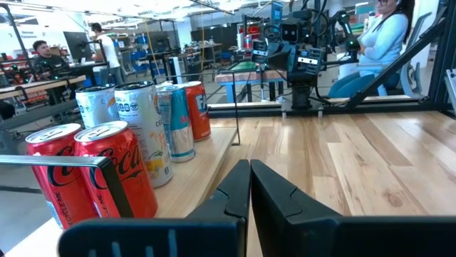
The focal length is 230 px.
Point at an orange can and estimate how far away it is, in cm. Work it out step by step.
Location: (195, 91)
Edge pixels: (193, 82), (202, 139)
Span in pixels = √((202 − 193)² + (139 − 82)²) = 58 px
Real span ≈ 12.3 cm
Distance = focal length × real span / span in pixels = 230 × 12.3 / 58 = 48.8 cm
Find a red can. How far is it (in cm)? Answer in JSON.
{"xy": [51, 142], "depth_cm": 24.2}
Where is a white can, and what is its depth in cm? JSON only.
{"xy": [137, 98], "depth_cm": 30.0}
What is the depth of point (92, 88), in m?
0.332
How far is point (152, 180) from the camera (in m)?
0.346
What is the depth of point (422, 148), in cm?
46.3
